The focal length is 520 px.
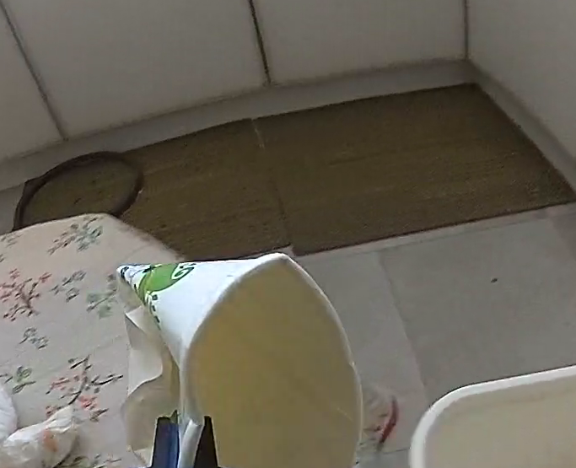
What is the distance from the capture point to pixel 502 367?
22.48 inches

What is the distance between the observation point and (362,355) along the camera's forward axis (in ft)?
1.996

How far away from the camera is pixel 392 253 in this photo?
0.723 meters

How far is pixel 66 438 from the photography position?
26.5 centimetres

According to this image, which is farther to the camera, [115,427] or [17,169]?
[17,169]

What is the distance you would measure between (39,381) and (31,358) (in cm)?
2.3

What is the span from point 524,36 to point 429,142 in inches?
10.36

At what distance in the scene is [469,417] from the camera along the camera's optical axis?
277 mm

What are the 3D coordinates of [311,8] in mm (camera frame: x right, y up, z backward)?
(56, 397, -857)

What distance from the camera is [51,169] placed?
98.7cm

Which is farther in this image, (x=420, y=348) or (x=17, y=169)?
(x=17, y=169)

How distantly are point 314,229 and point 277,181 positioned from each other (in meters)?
0.134

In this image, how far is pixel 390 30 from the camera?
0.907 metres

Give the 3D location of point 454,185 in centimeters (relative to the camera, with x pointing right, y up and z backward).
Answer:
(27.0, 8.2, -81.1)

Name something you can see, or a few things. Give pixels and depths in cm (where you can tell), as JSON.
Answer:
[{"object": "woven mat", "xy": [363, 173], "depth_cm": 85.8}, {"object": "white paper cup", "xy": [271, 392]}]

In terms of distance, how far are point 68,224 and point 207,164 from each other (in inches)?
20.18

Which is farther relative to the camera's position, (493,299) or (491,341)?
(493,299)

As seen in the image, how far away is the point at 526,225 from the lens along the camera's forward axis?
0.731 meters
